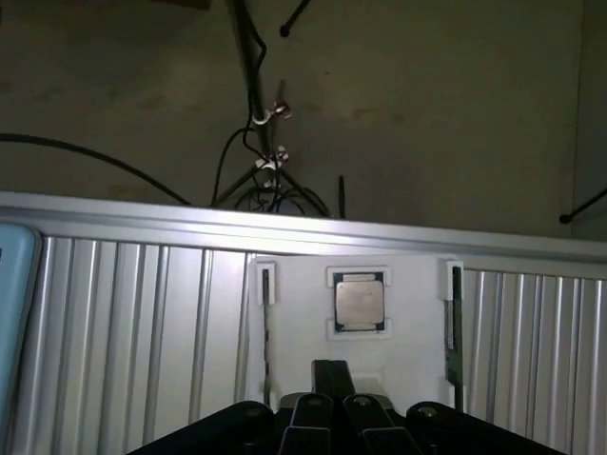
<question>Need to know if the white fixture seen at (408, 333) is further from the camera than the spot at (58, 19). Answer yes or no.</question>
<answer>no</answer>
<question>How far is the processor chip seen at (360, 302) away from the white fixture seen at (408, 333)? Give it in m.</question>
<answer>0.058</answer>
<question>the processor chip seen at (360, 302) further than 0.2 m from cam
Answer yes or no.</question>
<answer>yes</answer>
